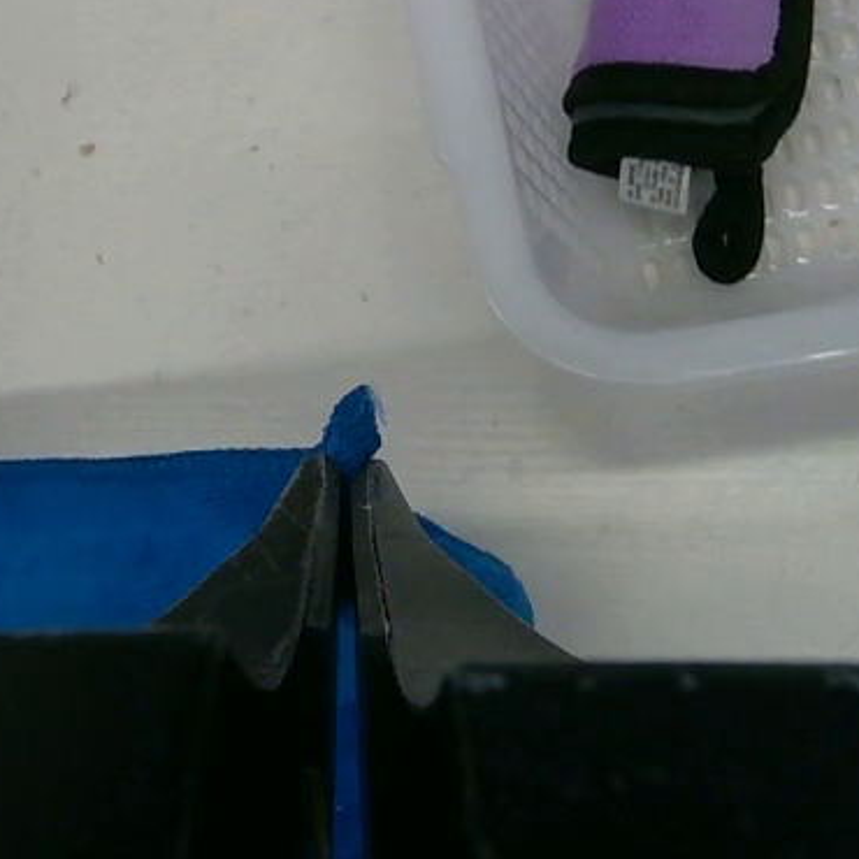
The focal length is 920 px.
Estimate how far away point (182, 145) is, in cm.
35.3
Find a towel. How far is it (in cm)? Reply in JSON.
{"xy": [695, 56], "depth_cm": 24.9}
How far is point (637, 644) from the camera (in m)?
0.279
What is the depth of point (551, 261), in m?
0.222
